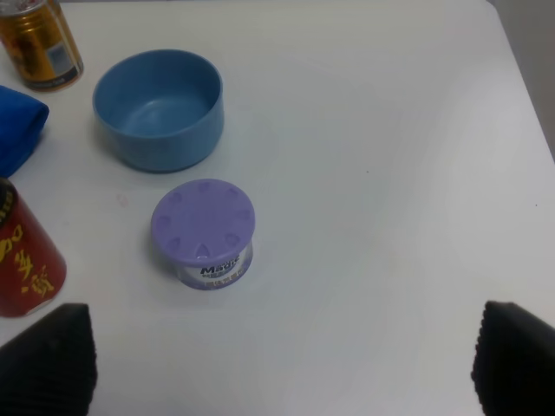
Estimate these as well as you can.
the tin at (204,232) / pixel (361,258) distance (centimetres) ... 13.3
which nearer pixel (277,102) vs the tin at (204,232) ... tin at (204,232)
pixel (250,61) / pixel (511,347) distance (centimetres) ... 53.6
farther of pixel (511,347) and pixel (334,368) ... pixel (334,368)
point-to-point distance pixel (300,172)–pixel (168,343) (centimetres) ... 19.6
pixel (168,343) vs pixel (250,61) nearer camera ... pixel (168,343)
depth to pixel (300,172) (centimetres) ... 49.3
